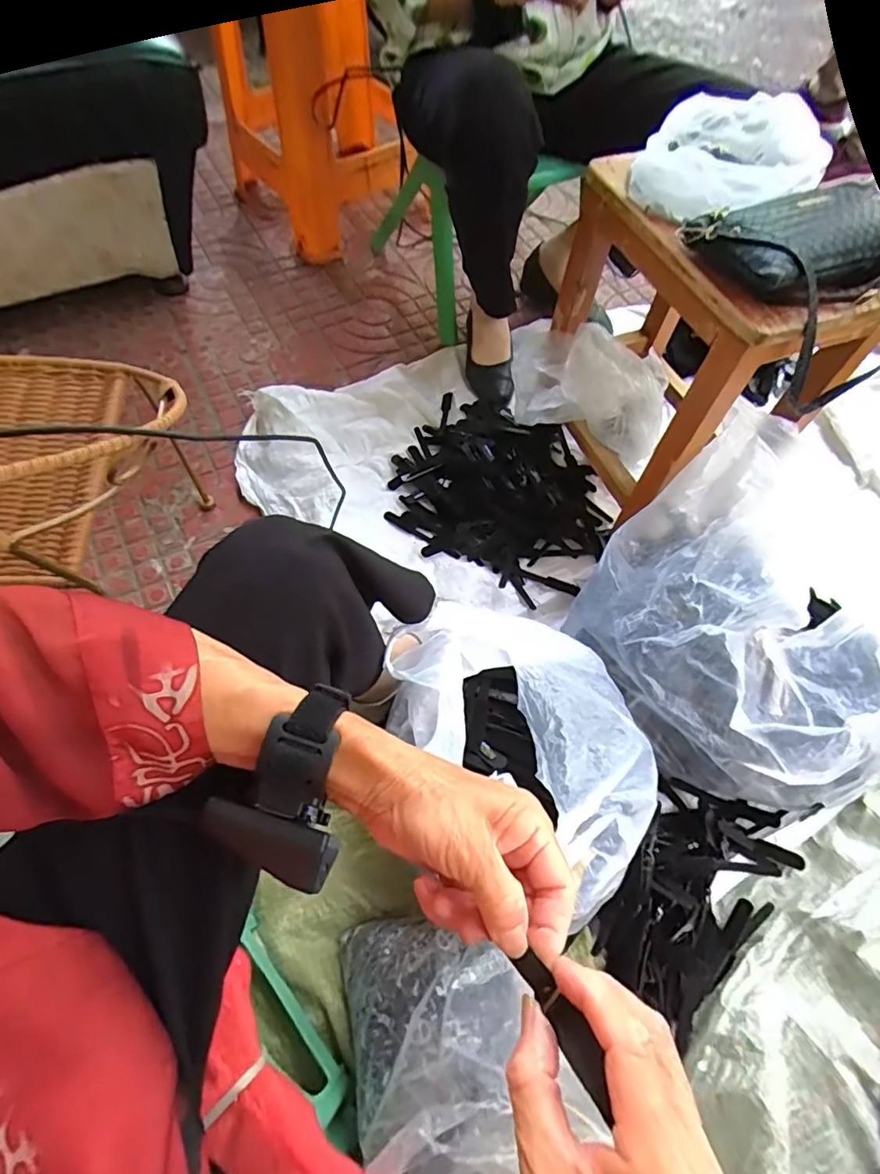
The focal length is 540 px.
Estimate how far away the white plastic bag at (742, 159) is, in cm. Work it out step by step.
Endpoints: (626, 192), (828, 141)
Real size ≈ 22.1 cm
Apparent size = √((828 − 626)² + (192 − 141)²) = 208 px
Depth = focal length × real size ÷ apparent size = 540 × 22.1 ÷ 208 = 57.4 cm
